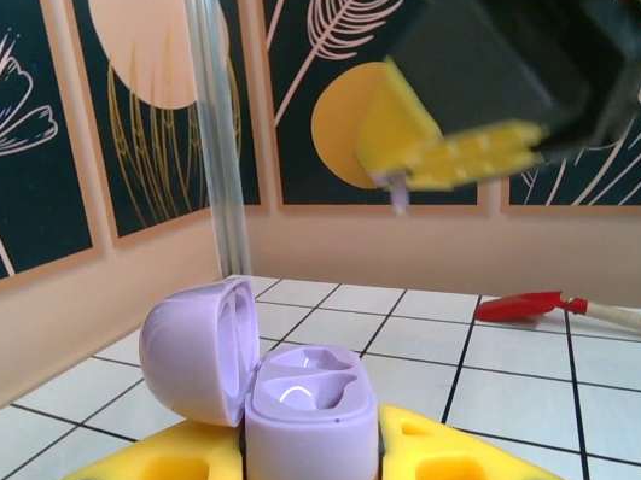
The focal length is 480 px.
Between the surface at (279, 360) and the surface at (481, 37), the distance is five inches.
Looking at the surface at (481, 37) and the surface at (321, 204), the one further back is the surface at (321, 204).
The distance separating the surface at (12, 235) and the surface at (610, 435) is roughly twenty-three inches.
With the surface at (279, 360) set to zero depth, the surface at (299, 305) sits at twenty-two inches.
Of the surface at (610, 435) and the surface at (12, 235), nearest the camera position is the surface at (610, 435).
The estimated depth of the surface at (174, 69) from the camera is twenty-eight inches.
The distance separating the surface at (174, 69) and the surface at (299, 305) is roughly sixteen inches.
